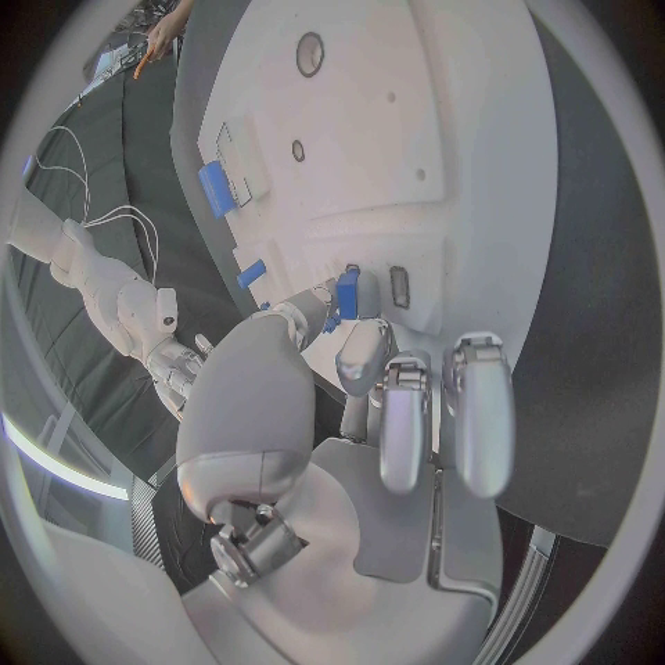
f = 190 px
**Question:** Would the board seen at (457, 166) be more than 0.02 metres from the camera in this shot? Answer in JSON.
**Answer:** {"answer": true}

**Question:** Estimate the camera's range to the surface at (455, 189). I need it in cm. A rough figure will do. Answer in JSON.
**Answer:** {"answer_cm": 7}

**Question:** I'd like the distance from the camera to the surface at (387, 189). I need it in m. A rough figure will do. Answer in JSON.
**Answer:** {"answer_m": 0.08}

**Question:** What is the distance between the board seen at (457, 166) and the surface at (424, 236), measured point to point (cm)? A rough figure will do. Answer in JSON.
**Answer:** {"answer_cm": 3}

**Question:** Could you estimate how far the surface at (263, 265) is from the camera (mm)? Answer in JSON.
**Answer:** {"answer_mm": 222}

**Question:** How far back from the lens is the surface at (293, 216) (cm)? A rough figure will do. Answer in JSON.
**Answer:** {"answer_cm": 15}

